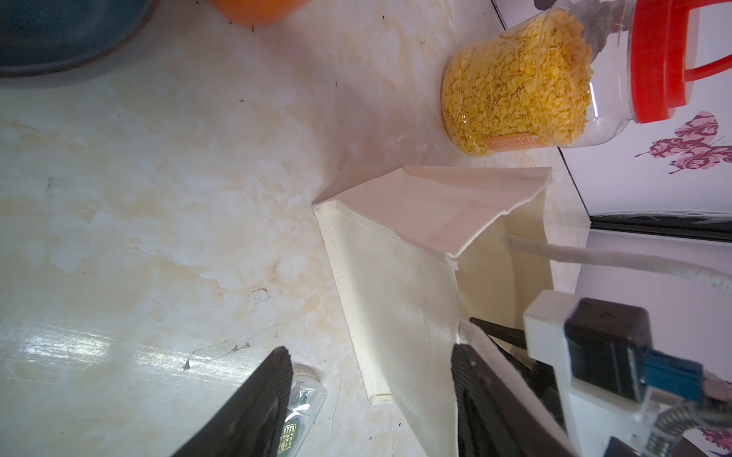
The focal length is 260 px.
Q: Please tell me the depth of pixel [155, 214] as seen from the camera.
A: 17.4 centimetres
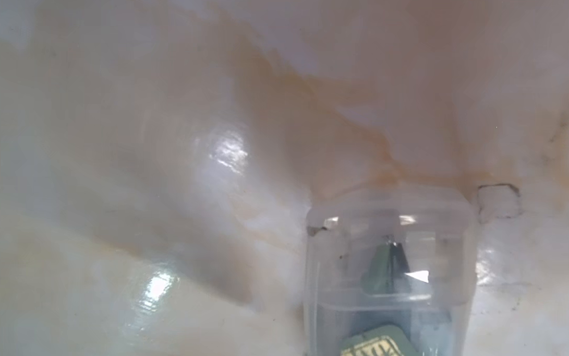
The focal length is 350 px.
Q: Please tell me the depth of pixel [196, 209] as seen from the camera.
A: 9.9 centimetres
